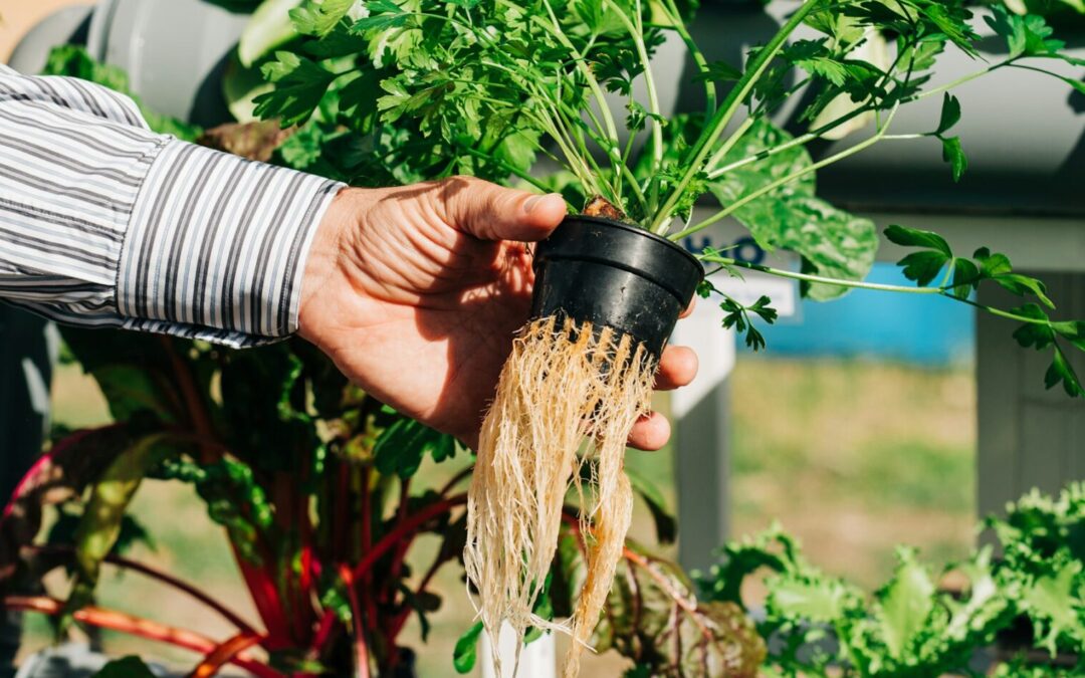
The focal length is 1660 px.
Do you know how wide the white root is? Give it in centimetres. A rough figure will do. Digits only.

7

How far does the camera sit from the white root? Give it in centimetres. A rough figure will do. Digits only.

74

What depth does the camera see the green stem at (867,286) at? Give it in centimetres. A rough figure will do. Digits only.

77

